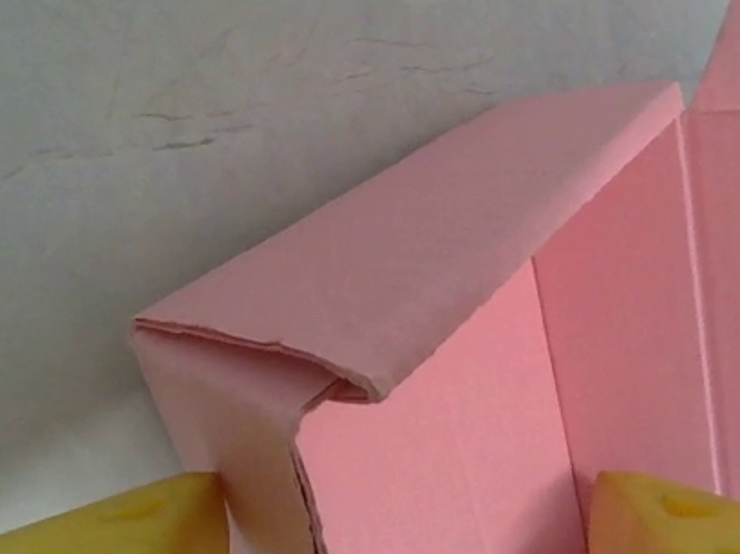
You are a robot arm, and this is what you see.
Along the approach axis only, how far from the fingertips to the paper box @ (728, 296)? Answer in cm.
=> 5.6 cm.
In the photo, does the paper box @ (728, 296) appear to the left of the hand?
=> No.
